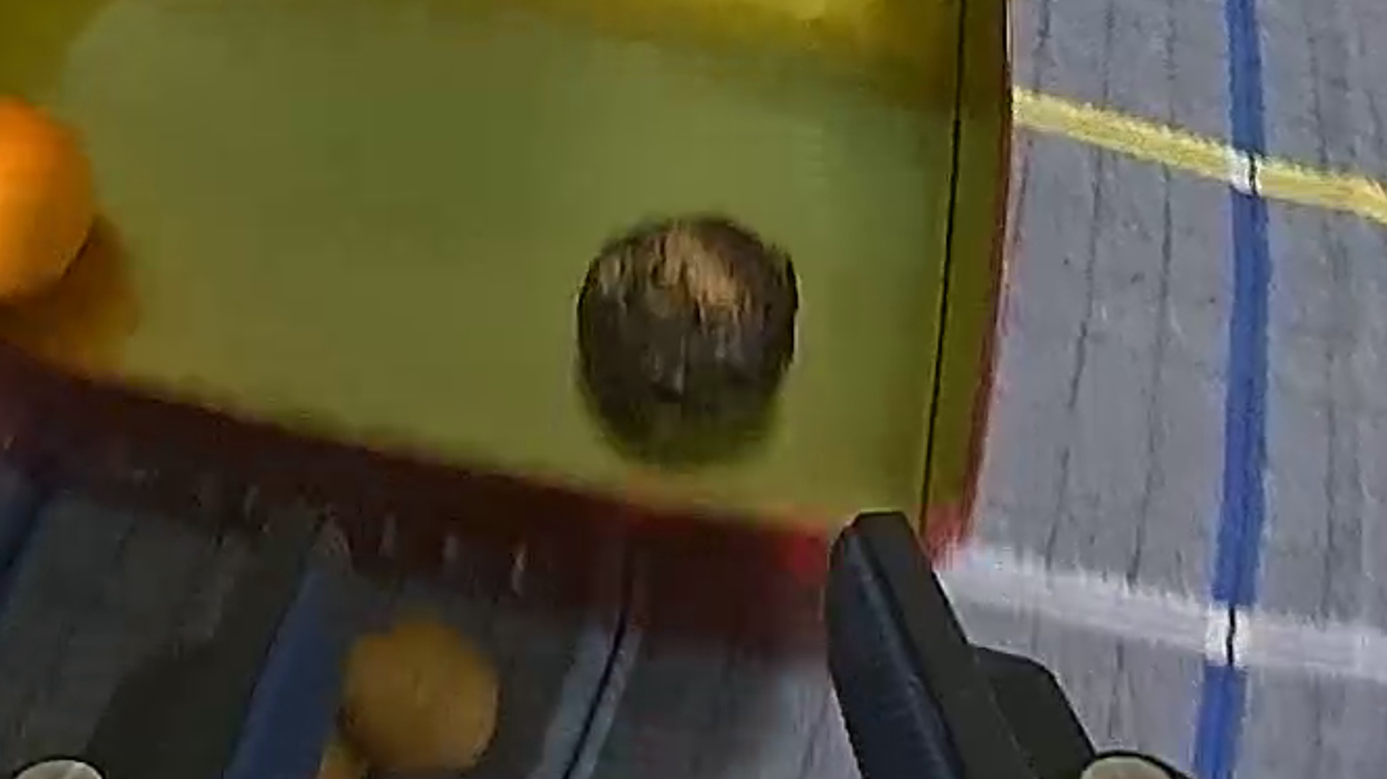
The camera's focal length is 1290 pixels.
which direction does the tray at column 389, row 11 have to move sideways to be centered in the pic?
right
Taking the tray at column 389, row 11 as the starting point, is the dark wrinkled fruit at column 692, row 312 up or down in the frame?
down
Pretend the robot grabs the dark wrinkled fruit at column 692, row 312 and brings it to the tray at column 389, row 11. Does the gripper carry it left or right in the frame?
left
